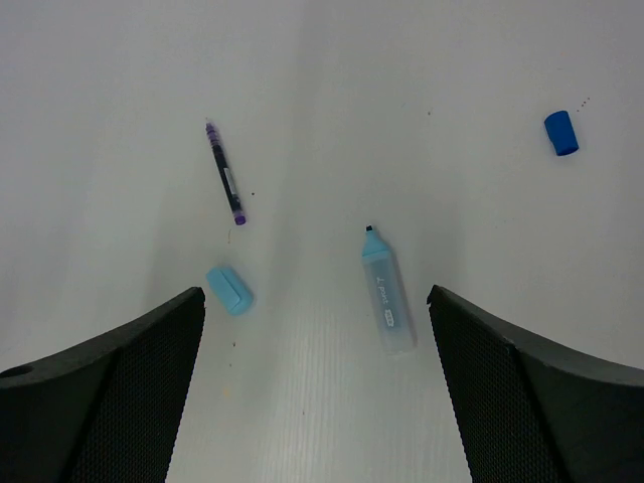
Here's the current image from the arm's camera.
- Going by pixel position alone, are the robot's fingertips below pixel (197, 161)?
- Yes.
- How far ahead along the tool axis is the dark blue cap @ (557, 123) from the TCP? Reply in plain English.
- About 7.0 inches, forward only.
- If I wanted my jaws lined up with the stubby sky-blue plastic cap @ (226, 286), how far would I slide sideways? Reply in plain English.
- Roughly 3.0 inches to the left.
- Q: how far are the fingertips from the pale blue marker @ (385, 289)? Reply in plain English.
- Something like 6.4 inches.
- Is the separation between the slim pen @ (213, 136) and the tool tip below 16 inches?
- Yes.
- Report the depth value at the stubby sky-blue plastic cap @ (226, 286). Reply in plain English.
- 13.3 inches.
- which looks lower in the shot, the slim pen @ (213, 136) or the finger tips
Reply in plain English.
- In the shot, the finger tips appear lower than the slim pen @ (213, 136).
